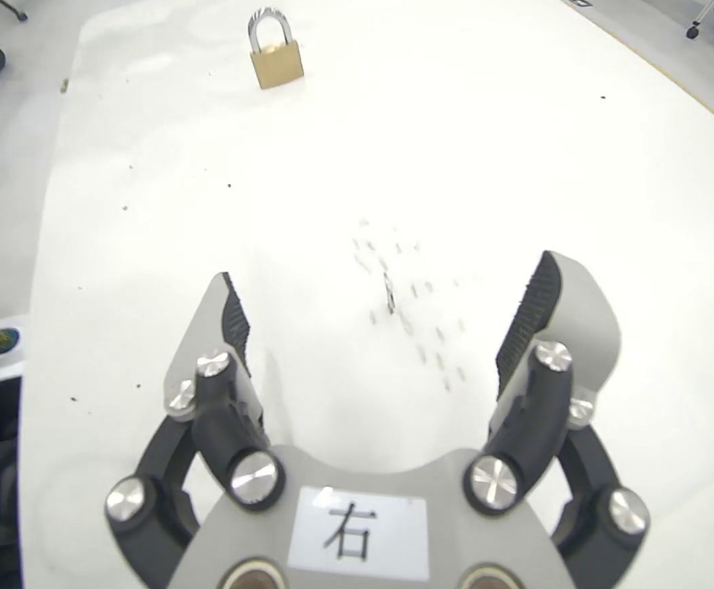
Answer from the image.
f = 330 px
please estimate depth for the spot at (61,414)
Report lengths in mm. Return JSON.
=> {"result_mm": 186}
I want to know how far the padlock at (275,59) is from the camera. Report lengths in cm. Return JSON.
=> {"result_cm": 27.4}
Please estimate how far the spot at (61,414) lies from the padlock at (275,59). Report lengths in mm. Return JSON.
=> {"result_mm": 316}
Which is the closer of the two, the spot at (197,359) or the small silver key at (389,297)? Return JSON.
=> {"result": "spot at (197,359)"}
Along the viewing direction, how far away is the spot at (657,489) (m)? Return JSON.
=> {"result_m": 0.151}
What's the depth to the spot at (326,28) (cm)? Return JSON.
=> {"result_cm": 34.2}
